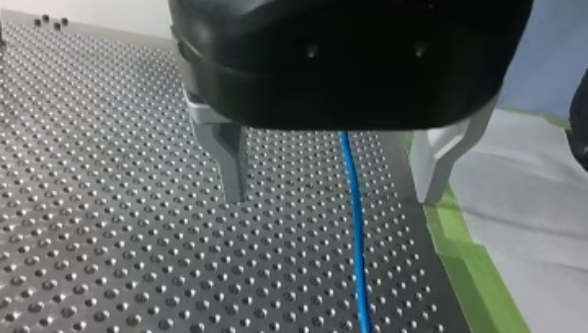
The distance between the lens and the spot at pixel (17, 30) is 72.9 cm.
The estimated distance from the spot at pixel (253, 216) to the spot at pixel (147, 15) is 96.4 cm.
The picture puts the spot at pixel (253, 216) at a depth of 43.5 cm.
In camera coordinates, the spot at pixel (178, 312) has a depth of 32.6 cm.
The spot at pixel (178, 322) and the spot at pixel (147, 15) differ in depth, and the closer of them is the spot at pixel (178, 322).
